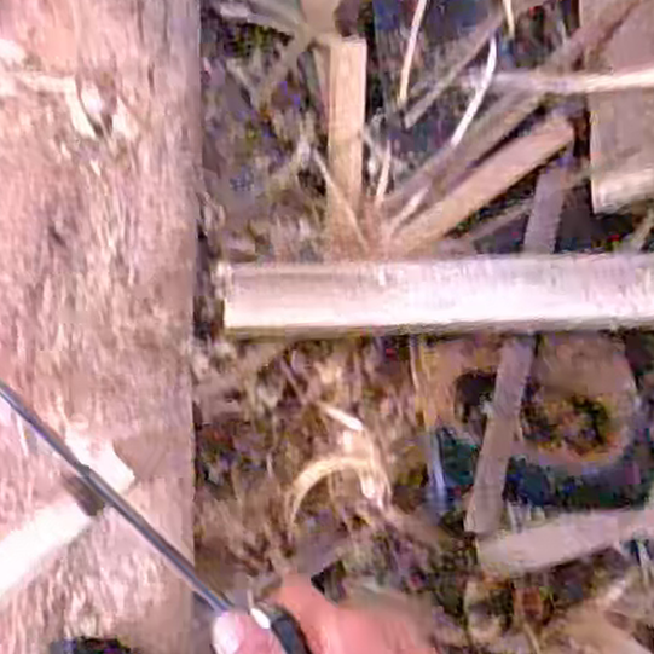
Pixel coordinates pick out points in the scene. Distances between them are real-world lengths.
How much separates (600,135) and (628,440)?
16.1 centimetres

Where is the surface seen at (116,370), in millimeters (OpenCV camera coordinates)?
(-111, 23, 504)

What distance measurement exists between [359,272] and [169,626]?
20.9 cm

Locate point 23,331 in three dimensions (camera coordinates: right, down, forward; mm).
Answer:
(-160, 3, 502)

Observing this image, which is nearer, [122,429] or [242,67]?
[122,429]

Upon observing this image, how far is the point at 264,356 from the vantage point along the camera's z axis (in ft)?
1.705

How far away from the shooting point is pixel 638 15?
1.687ft

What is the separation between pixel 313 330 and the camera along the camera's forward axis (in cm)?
52.2

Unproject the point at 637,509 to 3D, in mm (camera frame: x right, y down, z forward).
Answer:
(166, 98, 536)

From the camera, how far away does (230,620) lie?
0.413 metres

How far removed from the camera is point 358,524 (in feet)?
1.735

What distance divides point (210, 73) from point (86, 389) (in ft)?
0.646

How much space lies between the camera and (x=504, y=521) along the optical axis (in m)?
0.528

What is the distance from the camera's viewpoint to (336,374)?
530 mm

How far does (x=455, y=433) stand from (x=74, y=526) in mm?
208

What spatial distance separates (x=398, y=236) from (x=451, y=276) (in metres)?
0.036

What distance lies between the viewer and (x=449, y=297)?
1.677 ft

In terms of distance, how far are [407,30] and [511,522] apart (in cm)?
27.1

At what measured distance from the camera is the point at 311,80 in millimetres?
548
